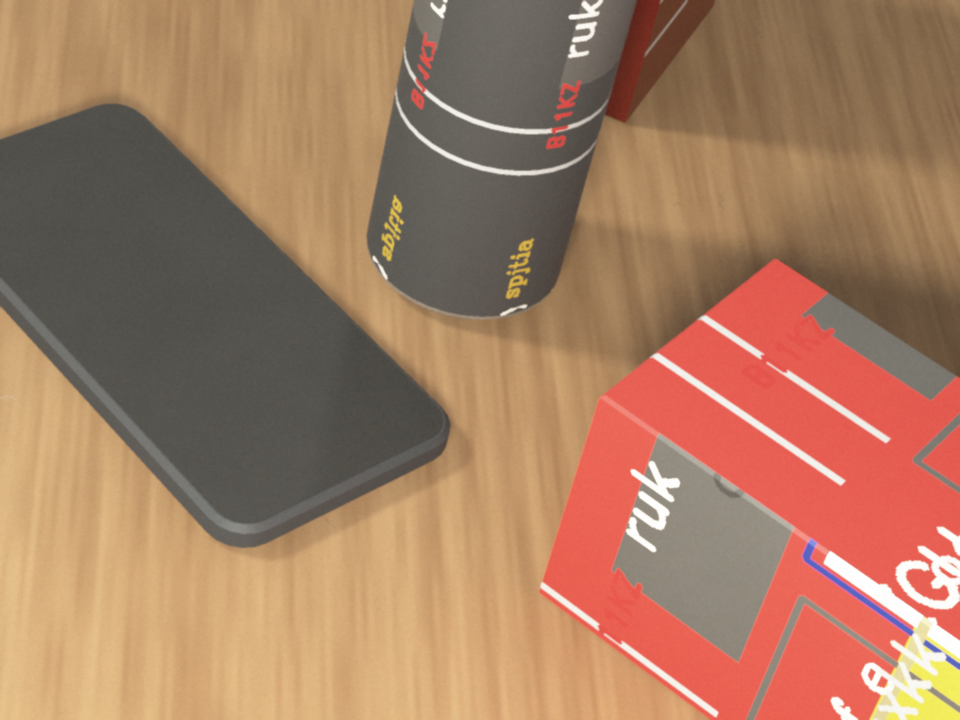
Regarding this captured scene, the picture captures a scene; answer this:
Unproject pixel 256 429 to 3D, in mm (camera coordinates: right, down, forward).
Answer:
(-54, 17, 580)

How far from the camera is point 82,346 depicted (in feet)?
1.932

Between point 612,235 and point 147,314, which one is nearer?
point 147,314

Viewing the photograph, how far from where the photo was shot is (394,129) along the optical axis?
24.00 inches

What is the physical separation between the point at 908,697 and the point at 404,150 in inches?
7.58

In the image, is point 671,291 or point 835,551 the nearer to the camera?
point 835,551

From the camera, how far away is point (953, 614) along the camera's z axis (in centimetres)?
49.6

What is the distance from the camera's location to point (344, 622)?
553 millimetres

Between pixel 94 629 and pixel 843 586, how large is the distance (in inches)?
6.55

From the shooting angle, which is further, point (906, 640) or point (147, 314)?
point (147, 314)

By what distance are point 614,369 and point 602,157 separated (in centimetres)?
8.8

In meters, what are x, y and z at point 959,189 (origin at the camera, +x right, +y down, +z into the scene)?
(0.143, -0.051, 0.715)

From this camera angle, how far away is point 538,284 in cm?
63.0

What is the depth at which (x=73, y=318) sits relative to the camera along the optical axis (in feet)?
1.953

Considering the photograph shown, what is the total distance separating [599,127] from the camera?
60.6 cm

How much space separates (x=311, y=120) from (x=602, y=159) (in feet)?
0.277

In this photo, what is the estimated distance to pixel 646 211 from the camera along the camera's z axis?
68.0cm
